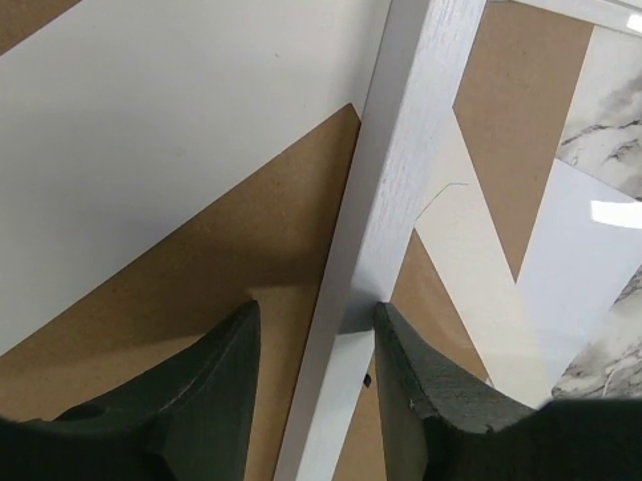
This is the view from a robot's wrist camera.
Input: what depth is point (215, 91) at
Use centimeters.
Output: Point (215, 91) lies at roughly 11.6 cm from the camera.
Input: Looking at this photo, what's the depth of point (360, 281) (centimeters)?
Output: From the lens, point (360, 281) is about 14.4 cm away.
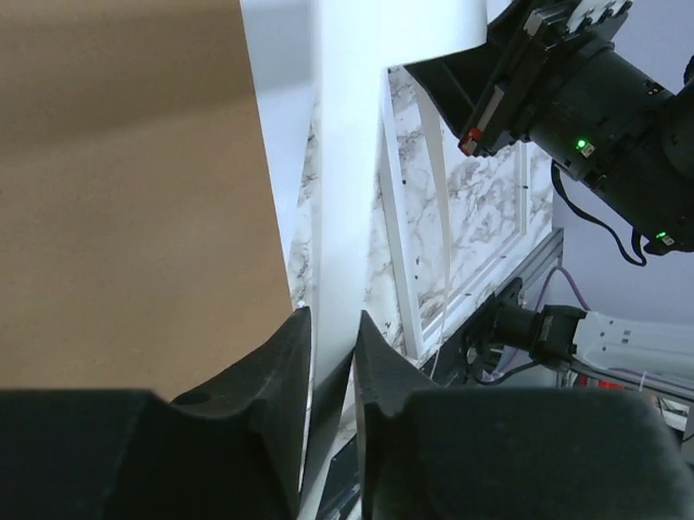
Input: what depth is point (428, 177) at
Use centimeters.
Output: Point (428, 177) lies at roughly 46.2 cm from the camera.
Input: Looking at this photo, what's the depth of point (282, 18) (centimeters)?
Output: From the lens, point (282, 18) is about 28.9 cm away.
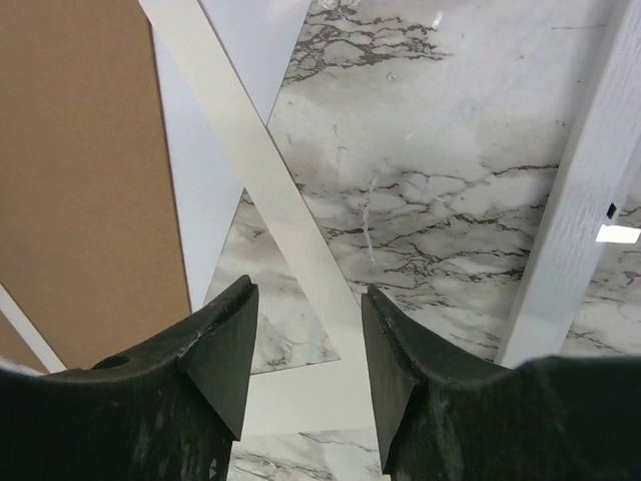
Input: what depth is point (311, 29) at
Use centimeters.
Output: Point (311, 29) lies at roughly 14.7 cm from the camera.
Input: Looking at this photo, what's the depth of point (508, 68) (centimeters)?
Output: From the lens, point (508, 68) is about 13.0 cm away.
